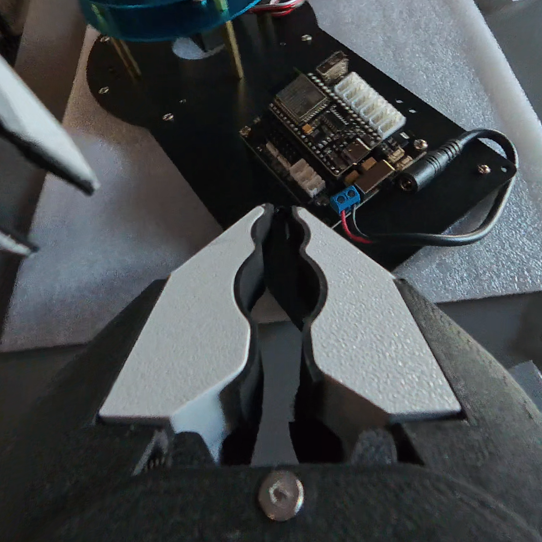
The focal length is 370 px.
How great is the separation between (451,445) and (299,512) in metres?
0.027

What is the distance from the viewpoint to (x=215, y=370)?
74 mm

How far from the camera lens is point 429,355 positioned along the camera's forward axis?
75 millimetres

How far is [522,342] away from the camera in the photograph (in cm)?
14.9

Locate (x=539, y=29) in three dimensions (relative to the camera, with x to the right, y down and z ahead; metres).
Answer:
(0.171, -0.154, 0.211)

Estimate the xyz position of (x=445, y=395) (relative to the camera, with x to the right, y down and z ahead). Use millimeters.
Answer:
(32, 22, 68)

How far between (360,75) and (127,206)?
155mm

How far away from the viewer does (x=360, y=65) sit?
208 millimetres

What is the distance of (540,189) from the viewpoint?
0.551 feet

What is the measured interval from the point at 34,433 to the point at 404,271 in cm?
14.3

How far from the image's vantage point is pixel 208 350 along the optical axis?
7.9 cm

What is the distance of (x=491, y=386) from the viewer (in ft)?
0.226

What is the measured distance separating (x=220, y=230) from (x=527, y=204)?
0.150 m

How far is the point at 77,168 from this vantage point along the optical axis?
12.4 centimetres

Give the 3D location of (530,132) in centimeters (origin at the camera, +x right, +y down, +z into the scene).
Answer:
(13.6, -7.3, 17.9)

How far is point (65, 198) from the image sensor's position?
21.3cm
